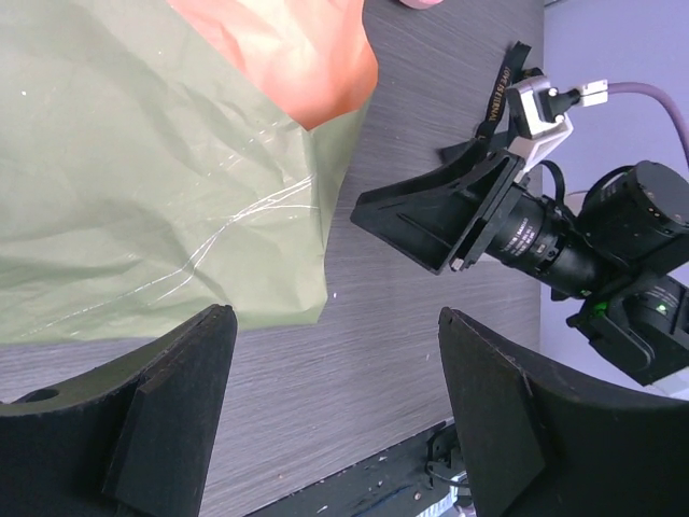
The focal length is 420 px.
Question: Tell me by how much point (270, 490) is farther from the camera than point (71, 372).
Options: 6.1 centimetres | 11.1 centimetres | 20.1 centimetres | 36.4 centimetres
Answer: 11.1 centimetres

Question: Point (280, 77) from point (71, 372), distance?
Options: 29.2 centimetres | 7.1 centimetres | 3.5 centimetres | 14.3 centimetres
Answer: 29.2 centimetres

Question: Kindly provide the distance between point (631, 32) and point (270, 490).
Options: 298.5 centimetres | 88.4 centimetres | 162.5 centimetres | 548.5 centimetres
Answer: 88.4 centimetres

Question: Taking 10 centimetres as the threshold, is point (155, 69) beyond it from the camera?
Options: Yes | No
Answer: Yes

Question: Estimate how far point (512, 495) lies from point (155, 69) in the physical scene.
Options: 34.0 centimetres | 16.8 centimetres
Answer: 34.0 centimetres

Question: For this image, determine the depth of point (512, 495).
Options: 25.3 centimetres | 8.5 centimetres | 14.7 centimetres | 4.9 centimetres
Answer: 8.5 centimetres

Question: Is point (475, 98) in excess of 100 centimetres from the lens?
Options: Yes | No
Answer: No

